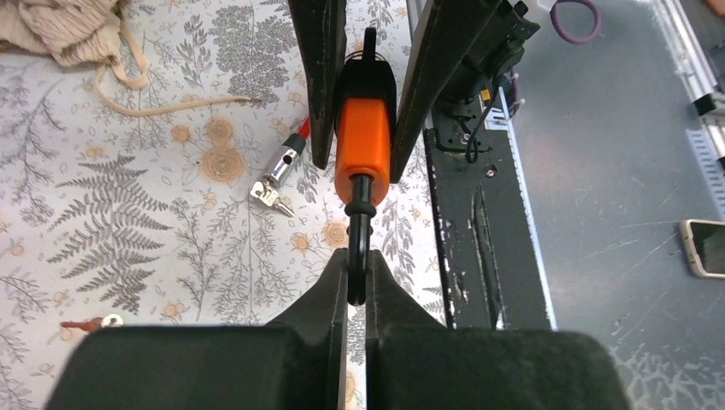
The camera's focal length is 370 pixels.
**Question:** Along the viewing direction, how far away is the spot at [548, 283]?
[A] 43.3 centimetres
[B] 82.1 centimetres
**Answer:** A

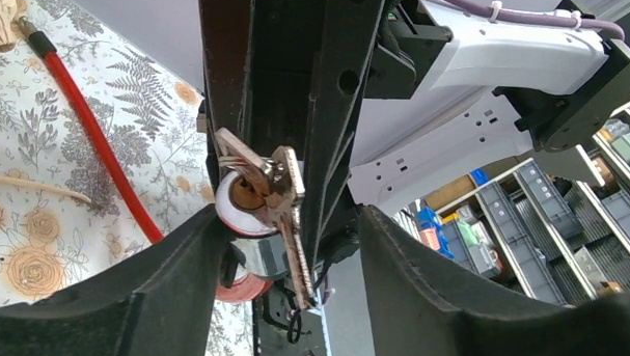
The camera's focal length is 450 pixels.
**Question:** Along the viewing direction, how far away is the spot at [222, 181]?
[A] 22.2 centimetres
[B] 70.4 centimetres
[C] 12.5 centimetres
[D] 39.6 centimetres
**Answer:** C

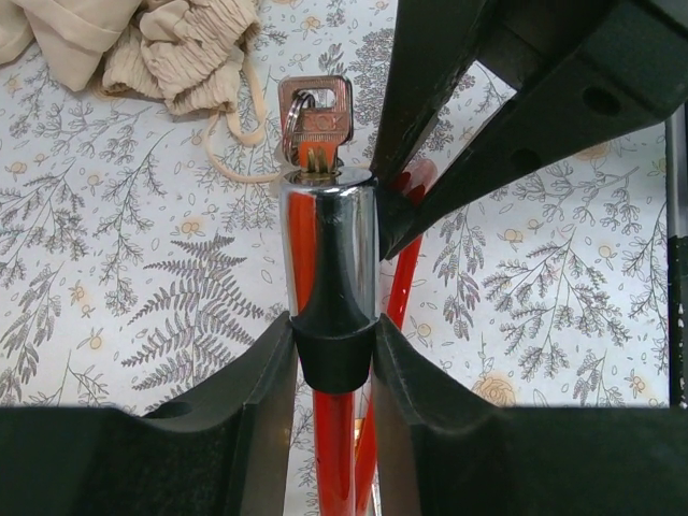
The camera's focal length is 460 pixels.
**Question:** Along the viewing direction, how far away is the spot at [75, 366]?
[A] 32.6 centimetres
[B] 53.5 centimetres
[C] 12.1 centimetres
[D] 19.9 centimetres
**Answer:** A

